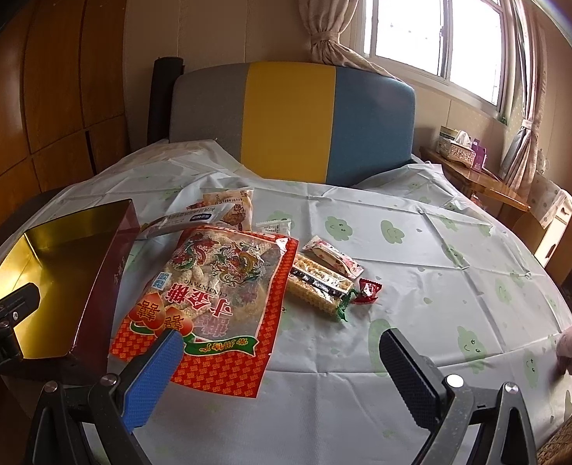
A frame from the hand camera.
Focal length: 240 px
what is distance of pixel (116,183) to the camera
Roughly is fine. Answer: approximately 50 centimeters
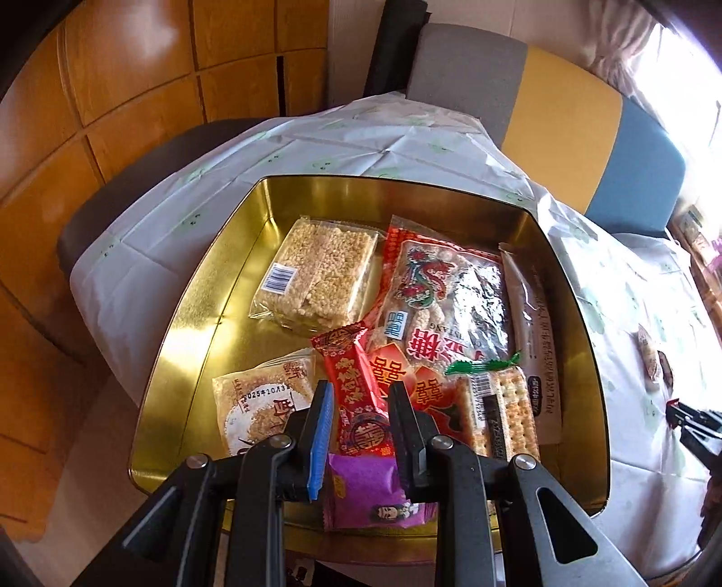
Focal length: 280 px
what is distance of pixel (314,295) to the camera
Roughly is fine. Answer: approximately 19 centimeters
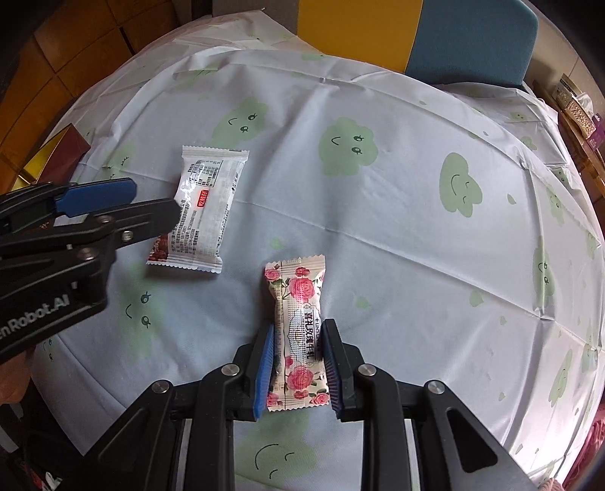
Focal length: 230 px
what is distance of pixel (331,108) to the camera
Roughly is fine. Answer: approximately 17 centimeters
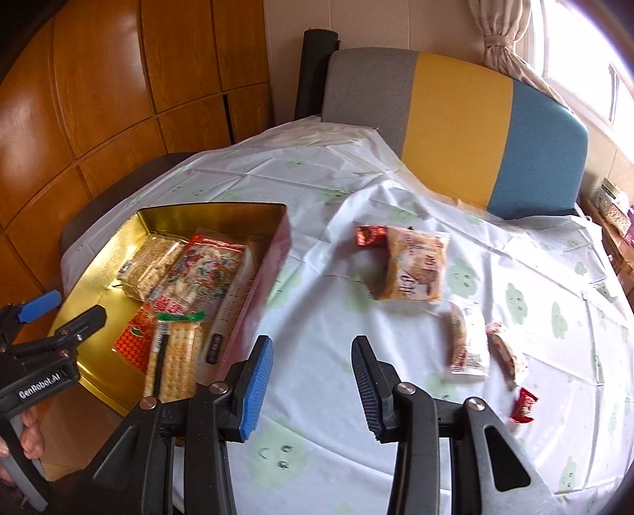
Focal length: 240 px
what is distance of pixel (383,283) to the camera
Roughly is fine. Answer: approximately 26 centimeters
